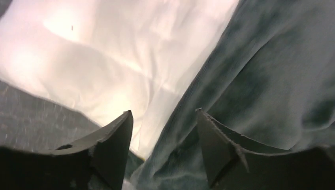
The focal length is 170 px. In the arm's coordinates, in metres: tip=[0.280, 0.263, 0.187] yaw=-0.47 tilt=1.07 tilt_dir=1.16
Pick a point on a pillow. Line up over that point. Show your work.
Pillow: pixel (118, 51)
Going straight down, the gripper lands at: (171, 118)
Gap right in the image ≈ -0.083 m
Gap up in the image ≈ 0.104 m
Image right, in the arm's axes = (cos(yaw), sin(yaw)) = (cos(-0.47), sin(-0.47)) = (0.892, -0.453)
Image up, in the arm's axes = (-sin(yaw), cos(yaw)) = (0.453, 0.892)
Move = gap right * image right + gap up * image up = -0.083 * (0.892, -0.453) + 0.104 * (0.453, 0.892) = (-0.027, 0.130) m
New position = tip + move = (0.280, 0.263) + (-0.027, 0.130) = (0.253, 0.393) m
Distance to move = sqrt((-0.027)^2 + 0.130^2) = 0.133 m
Lined up before moving (within 0.02 m)? 0.133 >= 0.02, so no
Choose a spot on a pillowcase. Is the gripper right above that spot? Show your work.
Pillowcase: pixel (276, 71)
Going straight down, the gripper lands at: (171, 118)
Gap right in the image ≈ 0.129 m
Gap up in the image ≈ 0.055 m
Image right, in the arm's axes = (cos(yaw), sin(yaw)) = (cos(-0.47), sin(-0.47)) = (0.892, -0.453)
Image up, in the arm's axes = (-sin(yaw), cos(yaw)) = (0.453, 0.892)
Move = gap right * image right + gap up * image up = 0.129 * (0.892, -0.453) + 0.055 * (0.453, 0.892) = (0.140, -0.009) m
New position = tip + move = (0.280, 0.263) + (0.140, -0.009) = (0.420, 0.254) m
Distance to move = sqrt(0.140^2 + (-0.009)^2) = 0.140 m
Lined up (within 0.02 m)? 0.140 >= 0.02, so no
